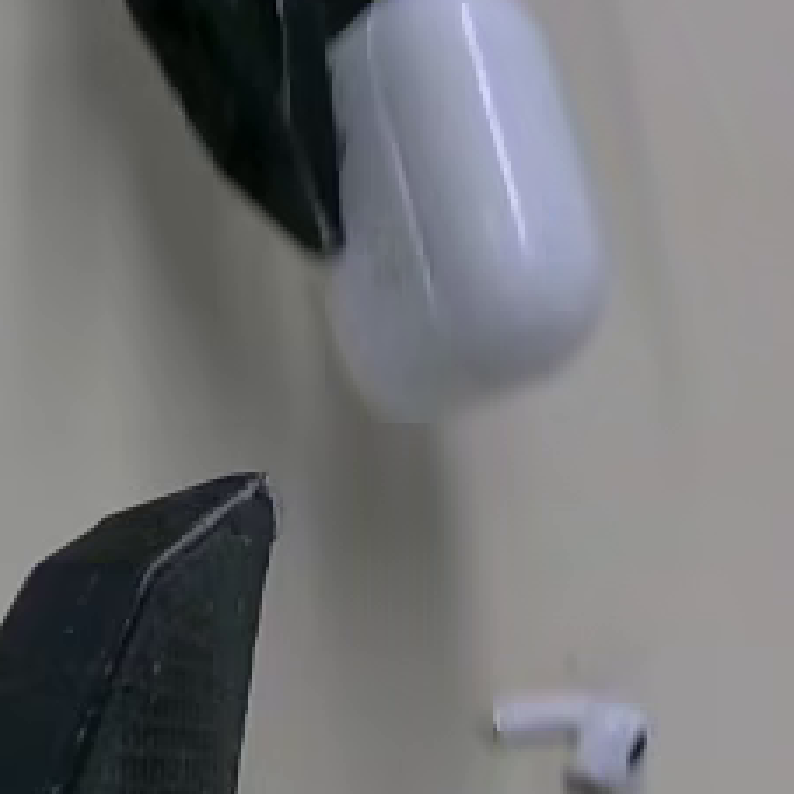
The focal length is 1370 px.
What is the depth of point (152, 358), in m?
0.250
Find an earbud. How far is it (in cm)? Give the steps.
Position in the image: (578, 739)
Edge pixels: (494, 724), (640, 757)
Apparent size = √((640 − 494)² + (757 − 724)²) = 150 px
True size ≈ 2.8 cm
Depth = focal length × true size / apparent size = 1370 × 2.8 / 150 = 25.6 cm
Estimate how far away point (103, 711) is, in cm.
6.7
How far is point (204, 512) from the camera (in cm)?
9.0
